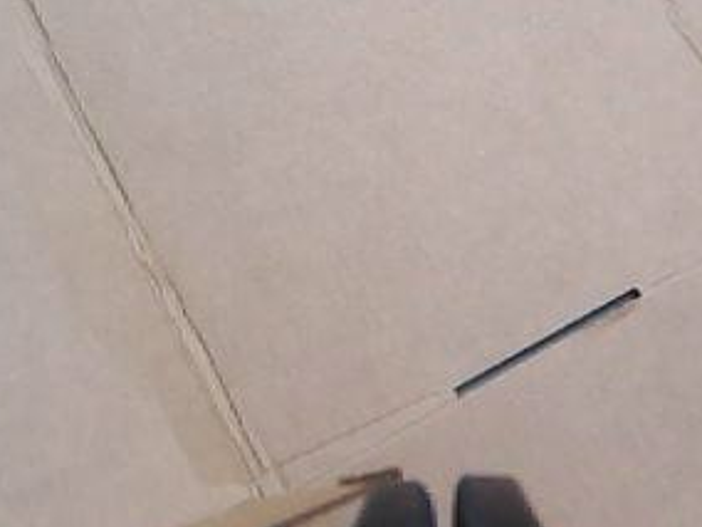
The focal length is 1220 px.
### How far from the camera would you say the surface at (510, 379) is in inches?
12.8 inches

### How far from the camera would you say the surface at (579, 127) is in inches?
13.7 inches

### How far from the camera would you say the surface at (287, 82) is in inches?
14.4 inches

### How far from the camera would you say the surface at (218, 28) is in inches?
14.8 inches

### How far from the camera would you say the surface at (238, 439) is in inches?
12.8 inches

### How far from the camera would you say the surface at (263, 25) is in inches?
14.7 inches

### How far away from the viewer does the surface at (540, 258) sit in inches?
13.2 inches

